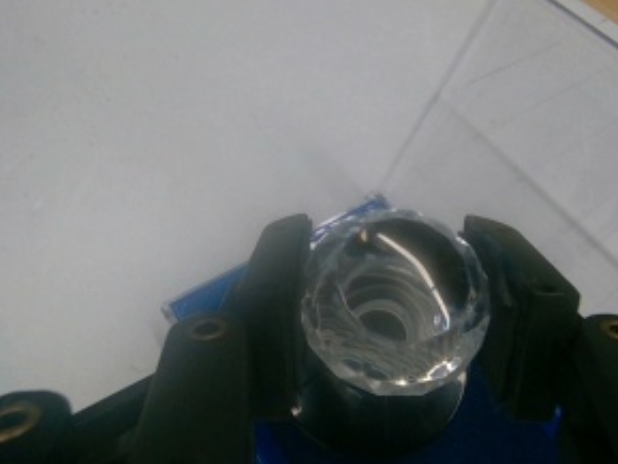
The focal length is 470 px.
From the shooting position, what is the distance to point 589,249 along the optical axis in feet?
0.60

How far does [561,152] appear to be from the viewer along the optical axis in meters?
0.21

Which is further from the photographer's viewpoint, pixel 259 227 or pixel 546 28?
pixel 546 28

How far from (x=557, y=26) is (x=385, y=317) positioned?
271 mm

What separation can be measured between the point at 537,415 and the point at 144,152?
180 mm

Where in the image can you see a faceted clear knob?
(388, 306)

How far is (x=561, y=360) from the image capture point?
0.07m

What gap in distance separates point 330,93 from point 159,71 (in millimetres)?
84

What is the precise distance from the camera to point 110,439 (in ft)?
0.22

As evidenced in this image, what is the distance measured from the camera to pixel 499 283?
0.08 meters

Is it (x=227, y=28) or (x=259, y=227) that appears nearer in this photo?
(x=259, y=227)

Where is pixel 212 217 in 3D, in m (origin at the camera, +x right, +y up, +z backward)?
(-0.037, 0.006, -0.187)

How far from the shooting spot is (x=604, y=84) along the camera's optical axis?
0.802 ft

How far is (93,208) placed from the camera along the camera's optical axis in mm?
188

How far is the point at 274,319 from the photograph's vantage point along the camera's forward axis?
3.04 inches

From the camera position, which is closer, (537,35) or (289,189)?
(289,189)

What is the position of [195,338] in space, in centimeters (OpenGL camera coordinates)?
(-1.7, -1.6, -7.2)

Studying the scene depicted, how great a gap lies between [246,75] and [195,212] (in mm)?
85
